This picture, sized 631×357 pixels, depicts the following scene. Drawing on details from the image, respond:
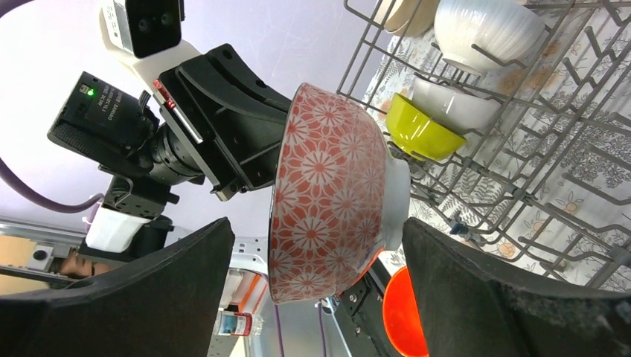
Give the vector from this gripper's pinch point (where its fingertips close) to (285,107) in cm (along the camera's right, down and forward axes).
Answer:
(-2.2, -6.9, 7.1)

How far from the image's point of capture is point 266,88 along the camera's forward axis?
9.22 inches

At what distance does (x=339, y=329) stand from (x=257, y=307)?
48.9cm

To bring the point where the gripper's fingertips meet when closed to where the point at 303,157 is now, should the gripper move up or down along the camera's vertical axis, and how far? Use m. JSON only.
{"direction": "up", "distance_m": 0.028}

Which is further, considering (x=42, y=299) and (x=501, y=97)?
(x=501, y=97)

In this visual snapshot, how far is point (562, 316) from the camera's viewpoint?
51 millimetres

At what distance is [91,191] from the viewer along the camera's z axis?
29.34 inches

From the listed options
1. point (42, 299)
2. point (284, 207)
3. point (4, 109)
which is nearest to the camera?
point (42, 299)

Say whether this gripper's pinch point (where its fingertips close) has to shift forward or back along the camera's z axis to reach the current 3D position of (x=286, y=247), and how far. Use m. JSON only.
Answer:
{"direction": "back", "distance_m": 0.022}

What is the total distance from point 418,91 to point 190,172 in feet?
0.933

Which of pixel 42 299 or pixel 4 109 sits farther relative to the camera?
pixel 4 109

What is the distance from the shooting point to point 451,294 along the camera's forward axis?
94mm

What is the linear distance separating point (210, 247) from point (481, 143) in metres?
0.371

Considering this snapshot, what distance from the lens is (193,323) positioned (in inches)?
4.07

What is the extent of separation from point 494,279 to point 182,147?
0.237 m

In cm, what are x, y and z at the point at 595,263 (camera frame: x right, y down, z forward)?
(25.8, 7.6, 29.6)

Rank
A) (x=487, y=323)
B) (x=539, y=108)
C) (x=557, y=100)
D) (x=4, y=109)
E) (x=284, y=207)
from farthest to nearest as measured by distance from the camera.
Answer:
(x=4, y=109) > (x=557, y=100) > (x=539, y=108) > (x=284, y=207) > (x=487, y=323)

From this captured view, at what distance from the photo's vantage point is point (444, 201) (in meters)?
0.475

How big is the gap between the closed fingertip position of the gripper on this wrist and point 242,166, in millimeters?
102

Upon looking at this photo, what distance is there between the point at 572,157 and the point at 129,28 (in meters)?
0.418

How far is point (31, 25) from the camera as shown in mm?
583

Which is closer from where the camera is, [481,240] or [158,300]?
[158,300]

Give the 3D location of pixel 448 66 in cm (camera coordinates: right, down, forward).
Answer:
(22.0, -19.6, 54.3)

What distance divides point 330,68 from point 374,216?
70.8 centimetres

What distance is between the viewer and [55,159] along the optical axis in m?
0.695

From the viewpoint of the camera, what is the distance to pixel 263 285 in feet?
3.328

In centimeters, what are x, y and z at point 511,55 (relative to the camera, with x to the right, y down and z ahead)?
(21.1, -13.8, 34.8)
